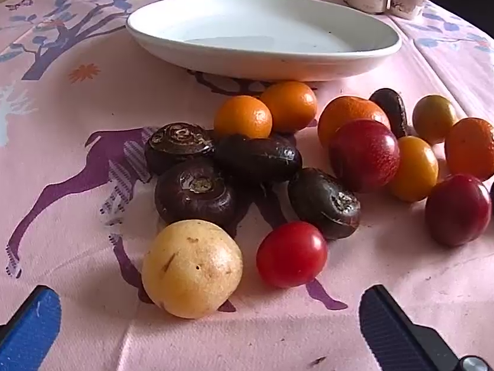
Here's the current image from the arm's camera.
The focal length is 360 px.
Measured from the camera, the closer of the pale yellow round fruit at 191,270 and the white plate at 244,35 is the pale yellow round fruit.
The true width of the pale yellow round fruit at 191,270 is 4.2 centimetres.
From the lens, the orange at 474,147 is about 19.1 centimetres away.
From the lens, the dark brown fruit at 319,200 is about 16.7 centimetres away.
